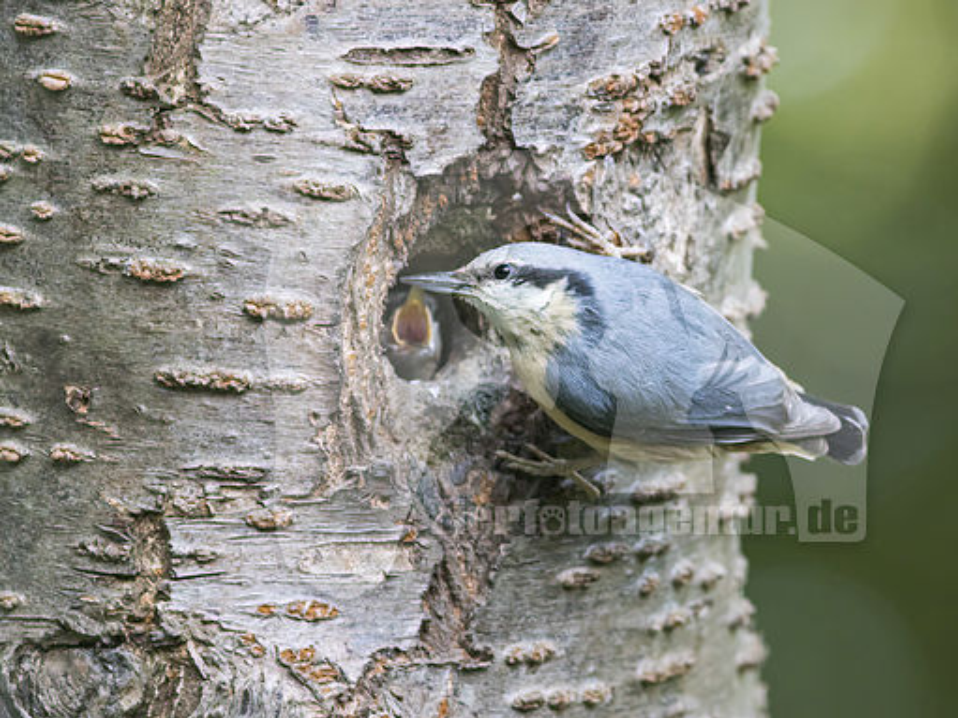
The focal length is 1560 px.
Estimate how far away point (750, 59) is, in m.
0.458
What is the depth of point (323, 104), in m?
0.397
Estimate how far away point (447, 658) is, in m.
0.415
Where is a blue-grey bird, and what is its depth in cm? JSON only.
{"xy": [640, 359], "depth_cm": 42.6}
